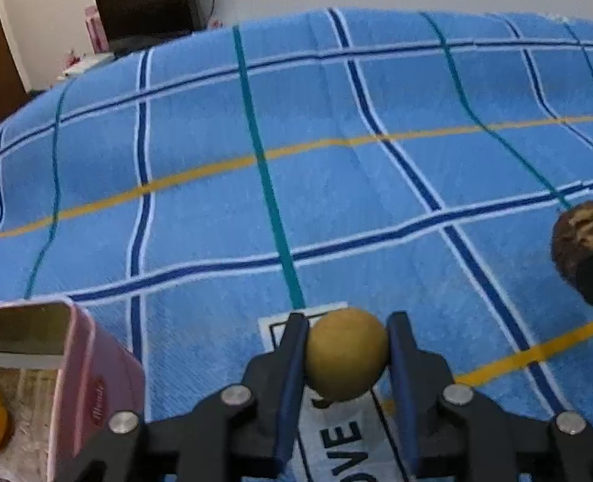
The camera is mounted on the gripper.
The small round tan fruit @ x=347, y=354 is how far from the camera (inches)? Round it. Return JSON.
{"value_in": 4}
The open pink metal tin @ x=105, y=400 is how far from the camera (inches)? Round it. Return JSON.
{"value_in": 4}
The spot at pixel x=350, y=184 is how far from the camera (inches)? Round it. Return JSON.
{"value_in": 8}
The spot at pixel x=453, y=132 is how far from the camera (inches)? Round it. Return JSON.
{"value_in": 9}
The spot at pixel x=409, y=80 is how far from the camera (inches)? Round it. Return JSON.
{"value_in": 10}
